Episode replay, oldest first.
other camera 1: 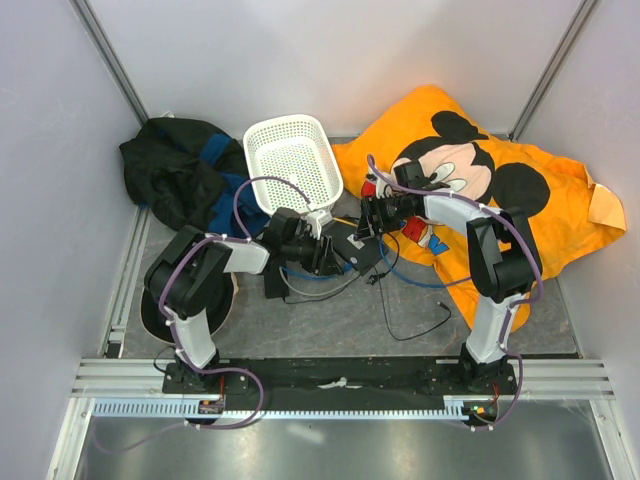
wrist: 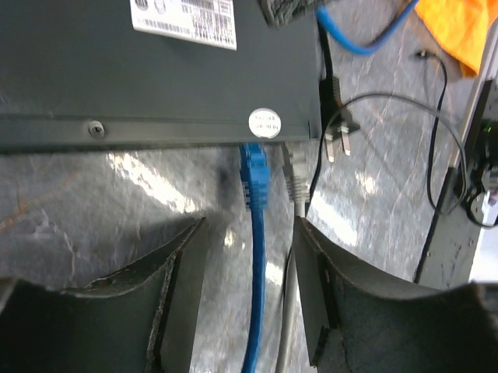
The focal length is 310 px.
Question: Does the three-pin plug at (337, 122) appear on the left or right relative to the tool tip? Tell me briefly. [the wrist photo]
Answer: My answer: right.

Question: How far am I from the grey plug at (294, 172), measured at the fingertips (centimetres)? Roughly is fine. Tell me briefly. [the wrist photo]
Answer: The fingertips are 4 cm from the grey plug at (294, 172).

